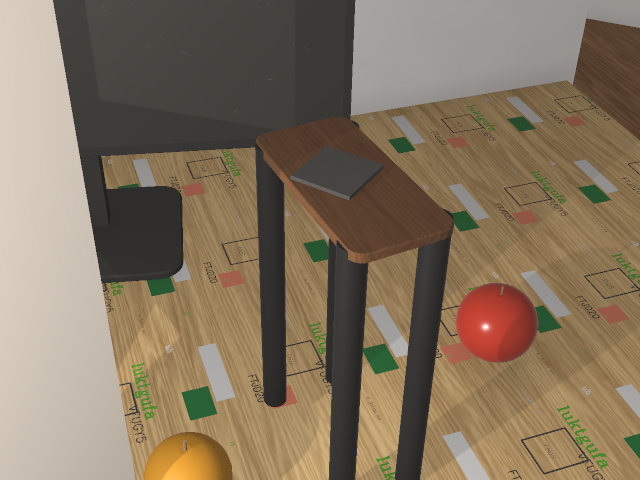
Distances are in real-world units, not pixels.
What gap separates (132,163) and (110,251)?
7.70 inches

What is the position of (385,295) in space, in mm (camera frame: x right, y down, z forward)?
(69, 59, 957)

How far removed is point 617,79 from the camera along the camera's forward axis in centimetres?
302.0

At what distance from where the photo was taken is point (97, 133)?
94.5cm

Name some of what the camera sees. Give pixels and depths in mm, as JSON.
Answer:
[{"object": "tile", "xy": [337, 172], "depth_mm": 636}]

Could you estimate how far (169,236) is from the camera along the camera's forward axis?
1017 mm

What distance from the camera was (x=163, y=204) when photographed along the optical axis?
1066mm

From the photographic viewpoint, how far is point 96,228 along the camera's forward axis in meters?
1.027

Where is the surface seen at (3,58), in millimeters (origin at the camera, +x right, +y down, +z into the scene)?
(-156, -89, 445)

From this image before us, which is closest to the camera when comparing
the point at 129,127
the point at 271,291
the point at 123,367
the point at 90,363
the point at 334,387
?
the point at 90,363

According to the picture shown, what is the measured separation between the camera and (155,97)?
36.56 inches

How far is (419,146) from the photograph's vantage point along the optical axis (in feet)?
3.931

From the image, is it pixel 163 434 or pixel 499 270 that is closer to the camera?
pixel 163 434

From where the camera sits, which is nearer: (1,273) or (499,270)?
(1,273)

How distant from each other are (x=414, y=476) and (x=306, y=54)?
1.417ft

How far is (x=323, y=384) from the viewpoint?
2.800ft

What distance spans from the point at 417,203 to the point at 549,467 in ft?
1.007

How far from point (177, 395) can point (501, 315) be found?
310 mm
